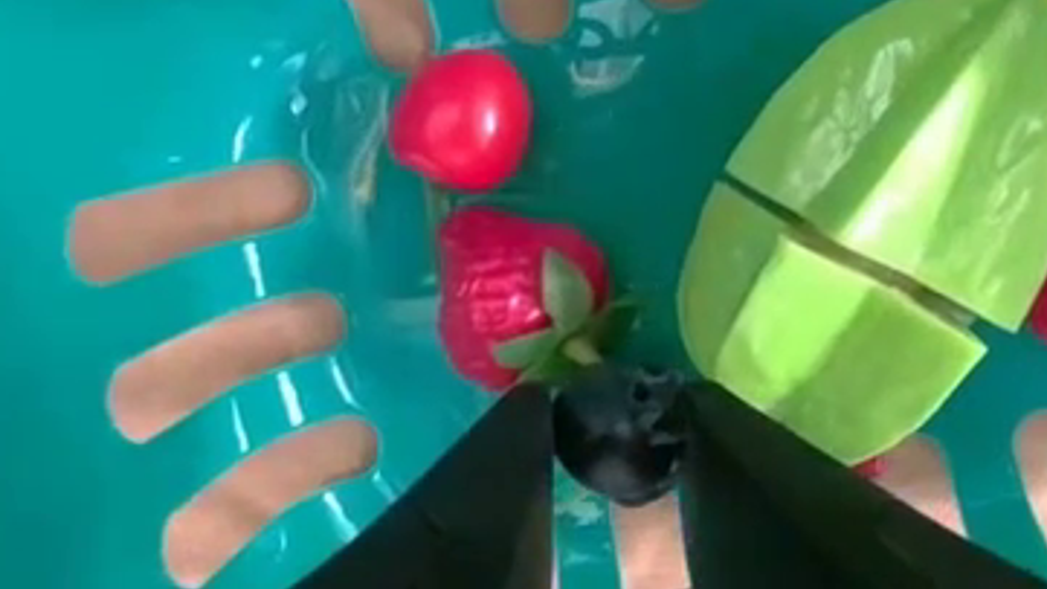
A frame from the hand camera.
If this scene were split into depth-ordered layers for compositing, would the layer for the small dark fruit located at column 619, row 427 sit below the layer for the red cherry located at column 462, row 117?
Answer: No.
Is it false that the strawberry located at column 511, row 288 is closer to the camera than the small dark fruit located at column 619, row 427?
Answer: Yes.
